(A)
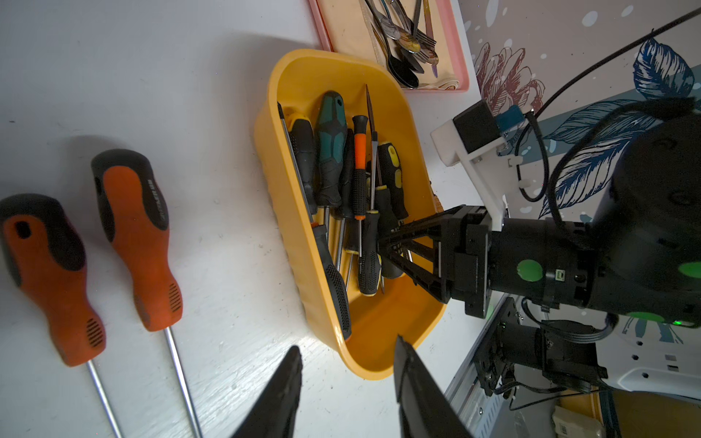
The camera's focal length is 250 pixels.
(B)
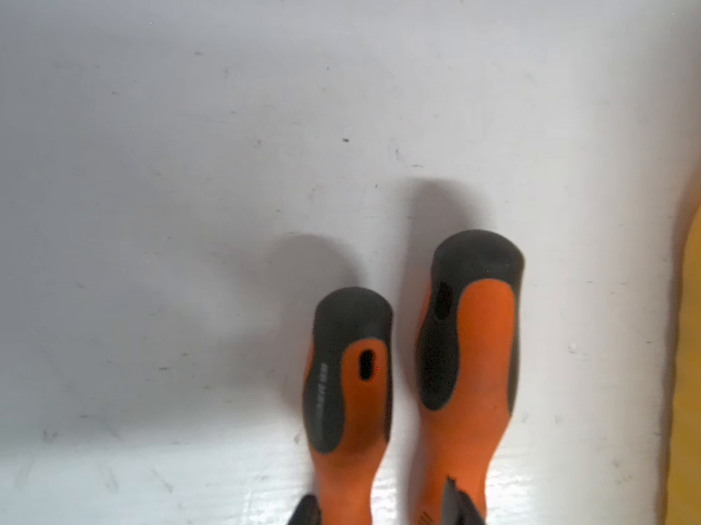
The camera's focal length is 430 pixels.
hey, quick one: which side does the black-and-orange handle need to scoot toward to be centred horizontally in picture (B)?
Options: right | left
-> left
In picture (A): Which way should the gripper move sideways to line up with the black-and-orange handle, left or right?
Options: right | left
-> left
